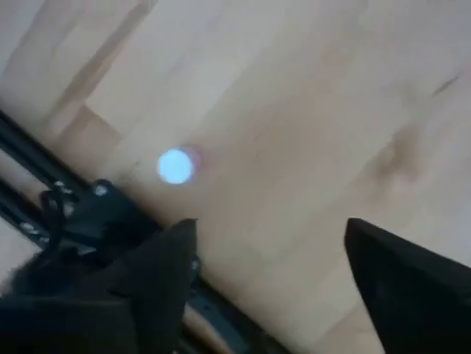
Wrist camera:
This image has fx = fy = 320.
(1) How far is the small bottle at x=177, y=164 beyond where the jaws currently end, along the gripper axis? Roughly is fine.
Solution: Around 13 centimeters forward.
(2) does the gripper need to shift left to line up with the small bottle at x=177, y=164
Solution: Yes
